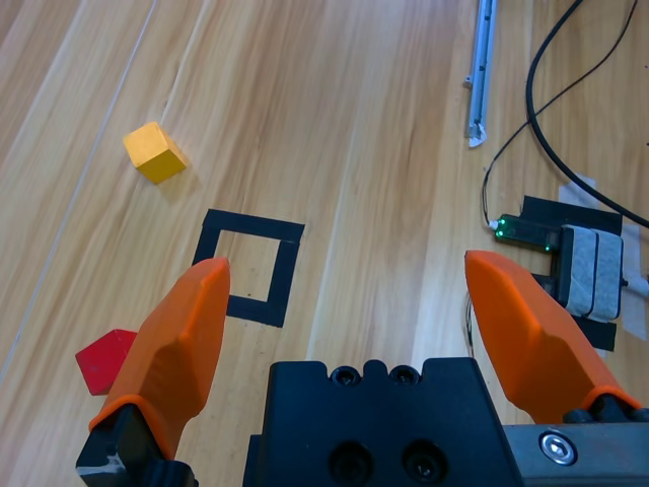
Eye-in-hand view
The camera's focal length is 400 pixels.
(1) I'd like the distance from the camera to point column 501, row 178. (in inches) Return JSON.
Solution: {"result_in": 15.3}
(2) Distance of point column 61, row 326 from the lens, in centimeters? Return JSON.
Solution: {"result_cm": 38.7}
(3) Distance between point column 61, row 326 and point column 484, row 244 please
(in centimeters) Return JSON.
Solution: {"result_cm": 41.5}
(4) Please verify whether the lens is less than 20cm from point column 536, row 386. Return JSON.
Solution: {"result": true}
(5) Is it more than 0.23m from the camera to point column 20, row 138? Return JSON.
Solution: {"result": true}
